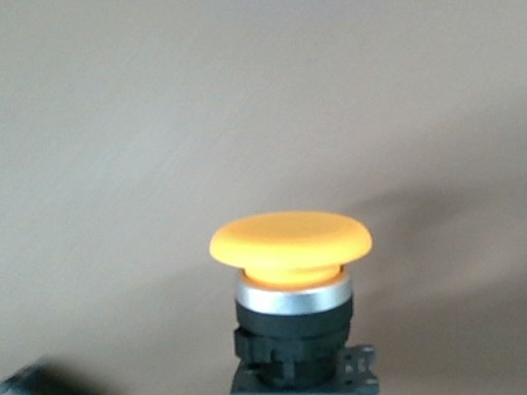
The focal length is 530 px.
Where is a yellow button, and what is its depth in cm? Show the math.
Location: (283, 249)
Edge pixels: (210, 250), (369, 250)
Apparent span = 369 - 210 = 159 px
True span ≈ 3.8 cm
Distance from the camera = focal length · true span / apparent span = 530 · 3.8 / 159 = 12.7 cm
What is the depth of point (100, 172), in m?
0.213
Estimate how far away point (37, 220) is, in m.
0.217
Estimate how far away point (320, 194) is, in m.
0.211
